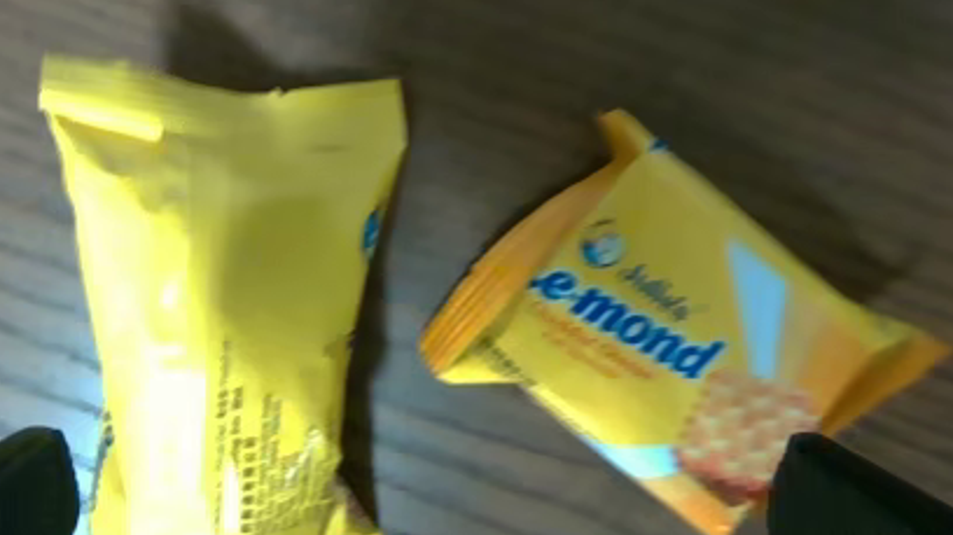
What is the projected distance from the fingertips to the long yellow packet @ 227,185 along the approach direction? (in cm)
4.9 centimeters
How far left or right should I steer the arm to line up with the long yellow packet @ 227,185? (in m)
Left by 0.032 meters
